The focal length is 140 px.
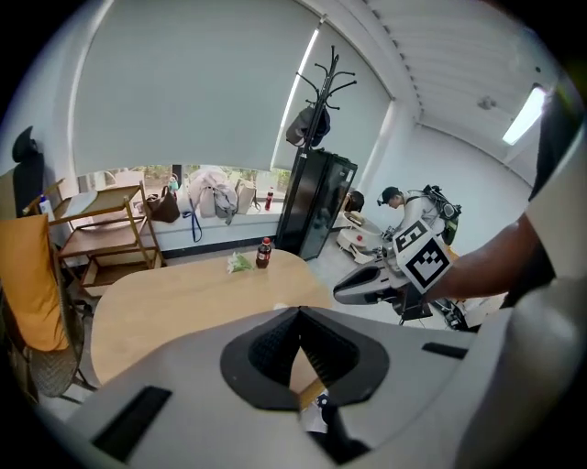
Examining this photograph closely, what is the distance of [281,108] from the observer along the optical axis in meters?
0.957

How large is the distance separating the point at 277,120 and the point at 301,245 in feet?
3.806

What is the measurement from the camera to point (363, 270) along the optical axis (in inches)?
9.81

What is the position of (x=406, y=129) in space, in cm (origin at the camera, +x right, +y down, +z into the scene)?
(180.5, -171.0, 154.0)

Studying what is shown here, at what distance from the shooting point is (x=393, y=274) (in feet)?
0.594

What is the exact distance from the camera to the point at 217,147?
912mm

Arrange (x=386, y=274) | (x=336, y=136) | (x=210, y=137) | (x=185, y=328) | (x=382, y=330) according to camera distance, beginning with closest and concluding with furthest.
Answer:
1. (x=382, y=330)
2. (x=386, y=274)
3. (x=185, y=328)
4. (x=210, y=137)
5. (x=336, y=136)

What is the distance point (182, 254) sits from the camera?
1.006m

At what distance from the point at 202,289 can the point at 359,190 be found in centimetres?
256.8

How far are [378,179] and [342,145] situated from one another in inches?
38.87

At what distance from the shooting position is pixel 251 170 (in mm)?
1315

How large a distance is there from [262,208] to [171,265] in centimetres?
98.4

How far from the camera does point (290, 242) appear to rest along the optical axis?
49.06 inches

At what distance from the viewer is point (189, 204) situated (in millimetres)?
893

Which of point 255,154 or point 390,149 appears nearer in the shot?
point 255,154

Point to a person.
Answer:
(405,203)

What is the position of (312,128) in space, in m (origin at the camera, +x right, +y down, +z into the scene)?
(0.109, -0.673, 0.744)

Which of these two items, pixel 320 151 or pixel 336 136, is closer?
pixel 320 151
